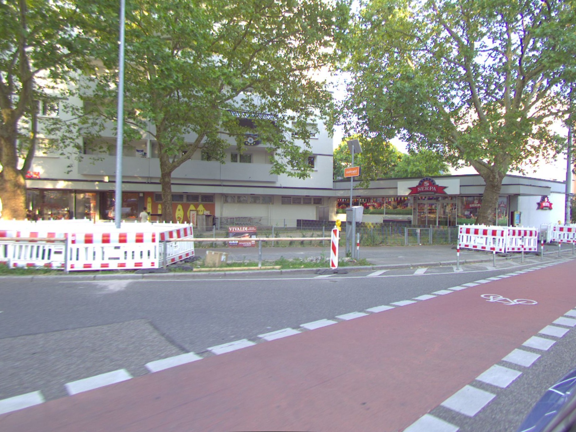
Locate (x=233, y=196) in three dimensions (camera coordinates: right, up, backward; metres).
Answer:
(-4.58, 1.58, -29.75)

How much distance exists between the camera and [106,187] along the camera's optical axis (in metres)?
24.5

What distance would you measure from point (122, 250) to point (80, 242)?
12.6ft

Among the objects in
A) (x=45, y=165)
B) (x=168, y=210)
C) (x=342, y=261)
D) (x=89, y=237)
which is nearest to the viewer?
(x=89, y=237)

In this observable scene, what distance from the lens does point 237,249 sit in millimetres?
14104

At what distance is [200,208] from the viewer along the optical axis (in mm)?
28498

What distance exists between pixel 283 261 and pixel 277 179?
19.9 metres

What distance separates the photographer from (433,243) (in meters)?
18.4

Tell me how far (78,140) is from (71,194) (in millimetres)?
3829

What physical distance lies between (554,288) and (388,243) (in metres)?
9.87

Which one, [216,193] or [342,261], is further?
[216,193]

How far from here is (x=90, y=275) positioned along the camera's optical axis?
321 inches

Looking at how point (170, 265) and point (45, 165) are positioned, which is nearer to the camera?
point (170, 265)

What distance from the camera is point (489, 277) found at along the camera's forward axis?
9.23m

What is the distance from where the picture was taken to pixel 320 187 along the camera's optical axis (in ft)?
105

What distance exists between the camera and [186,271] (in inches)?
345

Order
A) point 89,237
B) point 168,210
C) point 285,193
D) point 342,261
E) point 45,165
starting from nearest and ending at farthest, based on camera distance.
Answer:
point 89,237 < point 342,261 < point 168,210 < point 45,165 < point 285,193

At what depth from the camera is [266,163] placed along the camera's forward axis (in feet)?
98.1

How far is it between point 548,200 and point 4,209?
3581cm

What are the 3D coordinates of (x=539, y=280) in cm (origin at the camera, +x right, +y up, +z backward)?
(595, -147, -875)

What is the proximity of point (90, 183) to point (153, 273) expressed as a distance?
19.2 m

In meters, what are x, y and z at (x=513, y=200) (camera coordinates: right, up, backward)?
(16.01, 1.07, -26.03)

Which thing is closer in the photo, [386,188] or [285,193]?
[386,188]
